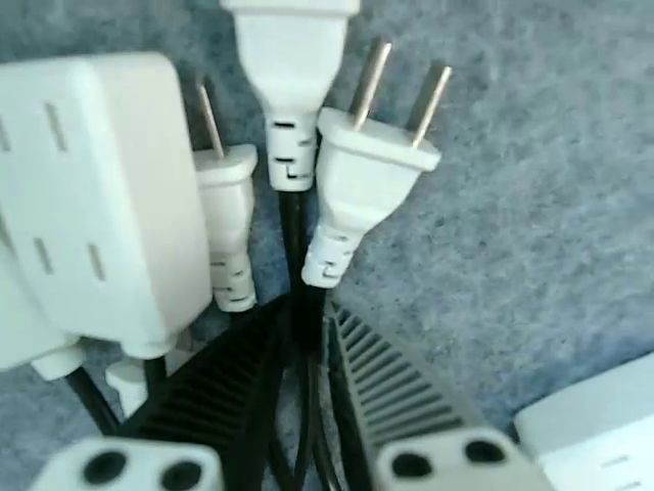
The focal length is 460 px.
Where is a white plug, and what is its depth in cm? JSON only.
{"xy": [371, 161], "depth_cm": 9.8}
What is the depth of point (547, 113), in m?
0.105
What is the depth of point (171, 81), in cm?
8.3
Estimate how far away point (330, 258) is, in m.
0.110
